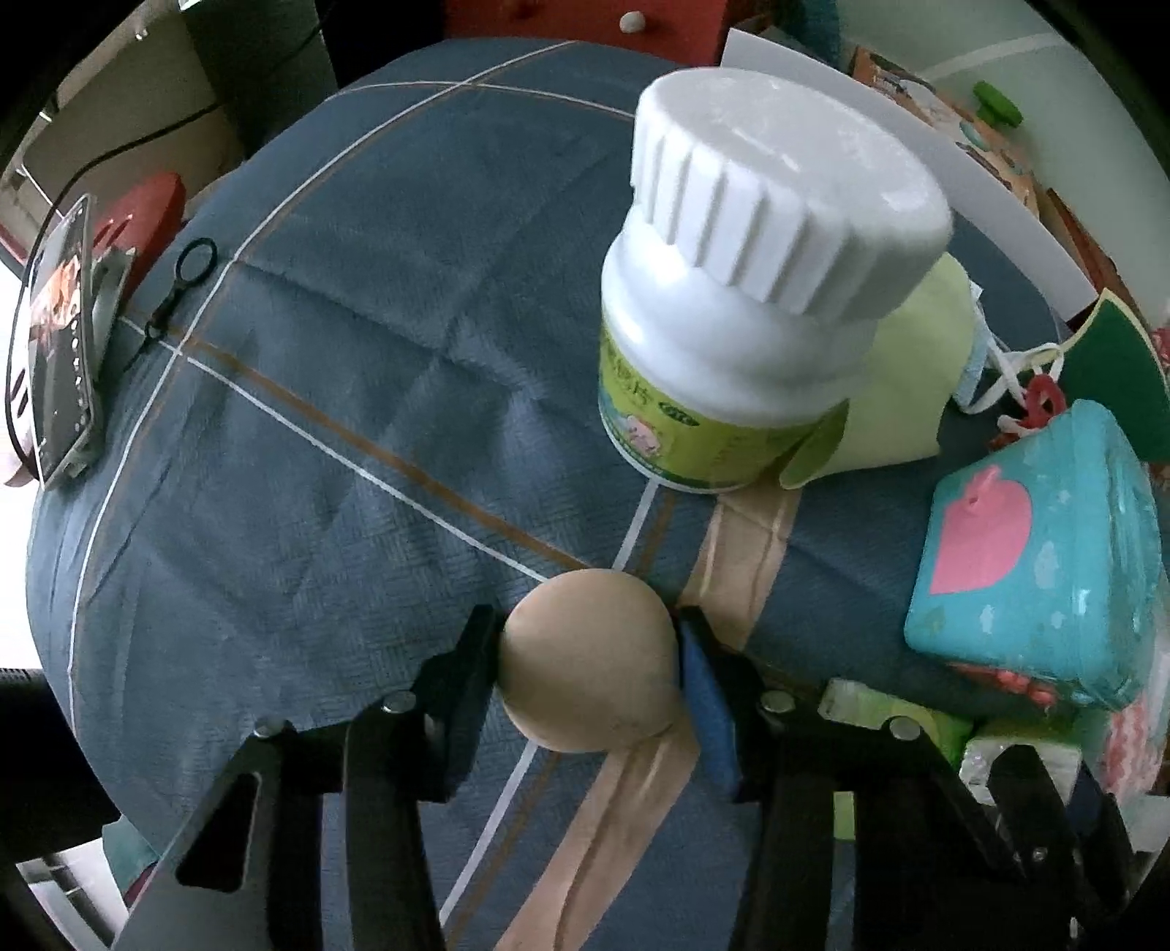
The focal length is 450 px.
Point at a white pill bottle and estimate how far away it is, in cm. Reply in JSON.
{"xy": [782, 222], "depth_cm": 3.9}
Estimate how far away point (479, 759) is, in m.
0.108
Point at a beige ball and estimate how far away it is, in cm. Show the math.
Position in the image: (586, 648)
Edge pixels: (499, 666), (676, 654)
Apparent size = √((676 - 499)² + (666 - 654)²) = 177 px
True size ≈ 4.4 cm
Depth = focal length × true size / apparent size = 450 × 4.4 / 177 = 11.2 cm
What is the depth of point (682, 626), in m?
0.108
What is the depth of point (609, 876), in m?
0.100
